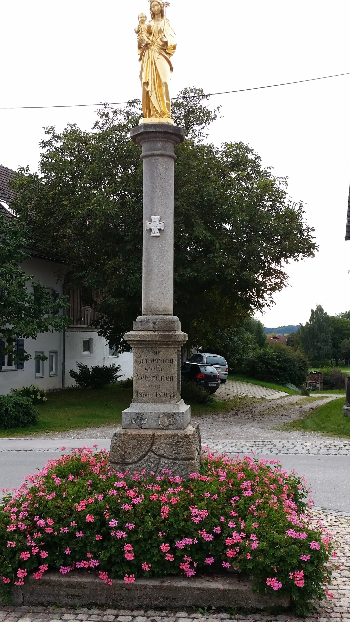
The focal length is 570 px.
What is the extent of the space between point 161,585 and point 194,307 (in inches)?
581

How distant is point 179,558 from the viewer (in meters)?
4.75

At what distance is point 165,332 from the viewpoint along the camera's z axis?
20.5 ft

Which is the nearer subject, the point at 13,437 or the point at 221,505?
the point at 221,505

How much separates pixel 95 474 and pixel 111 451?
0.29 meters

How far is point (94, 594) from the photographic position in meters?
4.69

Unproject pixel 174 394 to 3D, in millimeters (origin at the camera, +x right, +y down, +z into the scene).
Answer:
(-7, 917, 6263)

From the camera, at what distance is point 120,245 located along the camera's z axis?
60.3ft

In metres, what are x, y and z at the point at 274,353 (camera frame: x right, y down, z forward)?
(6.63, 2.81, 38.31)

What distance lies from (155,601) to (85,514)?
925 millimetres

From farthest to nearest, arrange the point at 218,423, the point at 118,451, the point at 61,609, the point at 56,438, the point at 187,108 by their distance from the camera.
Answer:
the point at 187,108 → the point at 218,423 → the point at 56,438 → the point at 118,451 → the point at 61,609

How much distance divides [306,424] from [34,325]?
28.1ft

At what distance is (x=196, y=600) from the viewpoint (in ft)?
15.1

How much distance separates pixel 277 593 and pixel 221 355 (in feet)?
108

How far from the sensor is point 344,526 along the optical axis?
6.81 metres

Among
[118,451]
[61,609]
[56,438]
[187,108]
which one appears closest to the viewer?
[61,609]

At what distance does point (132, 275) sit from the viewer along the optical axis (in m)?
17.5

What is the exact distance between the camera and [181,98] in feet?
67.5

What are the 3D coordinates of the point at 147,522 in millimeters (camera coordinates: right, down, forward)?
(-240, 1824, 4894)

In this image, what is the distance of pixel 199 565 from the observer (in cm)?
481

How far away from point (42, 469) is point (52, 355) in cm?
1852

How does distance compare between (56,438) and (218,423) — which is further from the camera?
(218,423)

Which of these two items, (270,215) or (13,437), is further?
(270,215)
